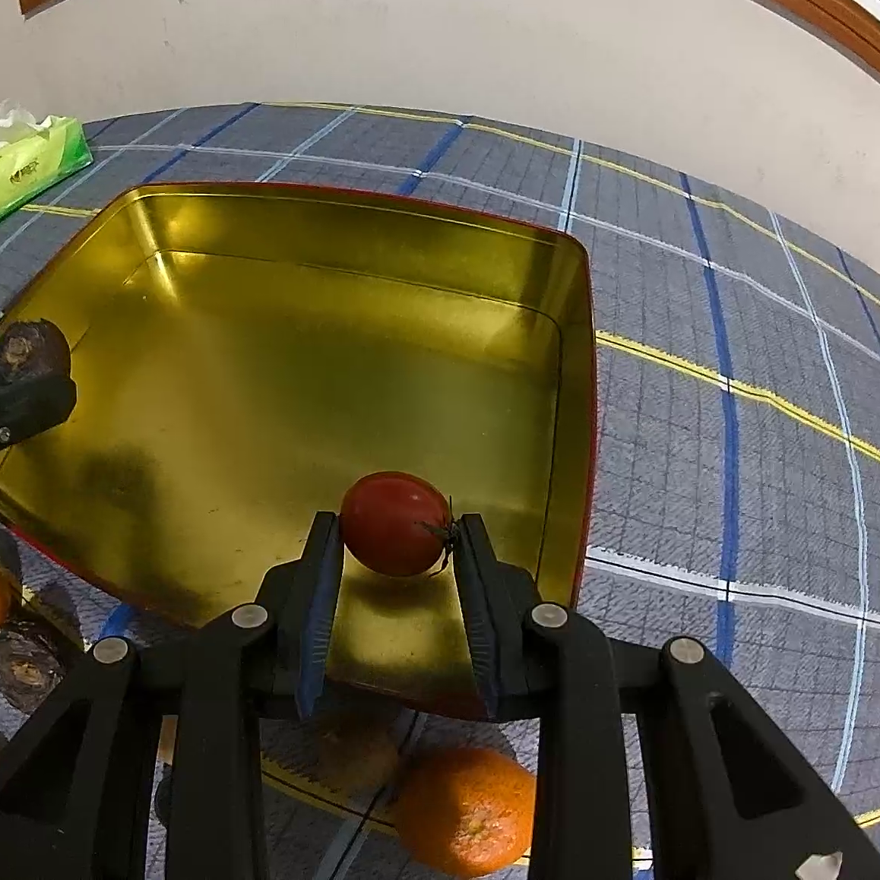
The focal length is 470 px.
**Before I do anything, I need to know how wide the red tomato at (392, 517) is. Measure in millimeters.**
Just about 28 mm.

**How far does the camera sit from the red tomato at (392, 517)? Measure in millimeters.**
109 mm from the camera.

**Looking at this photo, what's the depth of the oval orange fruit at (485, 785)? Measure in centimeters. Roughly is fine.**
Roughly 9 cm.

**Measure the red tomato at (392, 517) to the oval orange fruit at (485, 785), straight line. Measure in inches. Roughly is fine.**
Straight line: 3 in.

